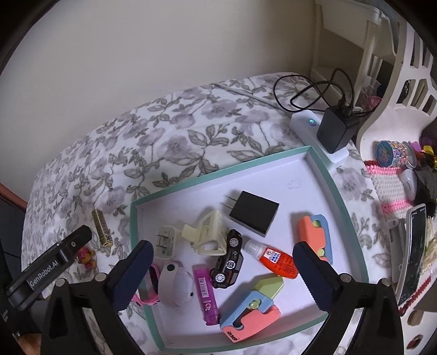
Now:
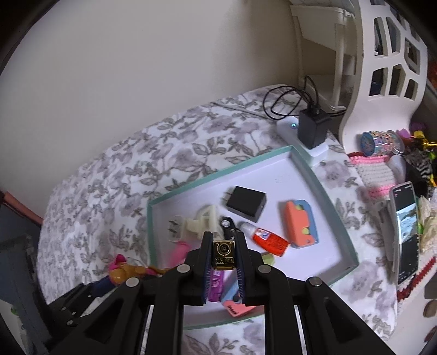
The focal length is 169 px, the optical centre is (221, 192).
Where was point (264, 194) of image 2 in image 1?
[277, 205]
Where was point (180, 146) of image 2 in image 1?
[173, 132]
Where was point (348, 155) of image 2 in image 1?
[365, 163]
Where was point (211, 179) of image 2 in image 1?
[211, 178]
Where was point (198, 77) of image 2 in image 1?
[200, 55]
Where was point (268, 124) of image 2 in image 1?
[280, 115]
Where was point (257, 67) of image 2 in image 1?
[269, 51]
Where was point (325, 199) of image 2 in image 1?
[343, 215]
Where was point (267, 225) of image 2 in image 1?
[275, 242]
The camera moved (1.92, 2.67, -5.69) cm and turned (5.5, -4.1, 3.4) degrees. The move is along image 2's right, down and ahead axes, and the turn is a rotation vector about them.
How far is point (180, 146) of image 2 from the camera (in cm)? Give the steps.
In image 1: (173, 132)
Lens distortion: too large to triangulate
Depth by eye ~ 39.0 cm
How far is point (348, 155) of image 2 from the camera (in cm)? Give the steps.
In image 1: (365, 163)
Lens distortion: too large to triangulate
Depth by eye ~ 26.9 cm
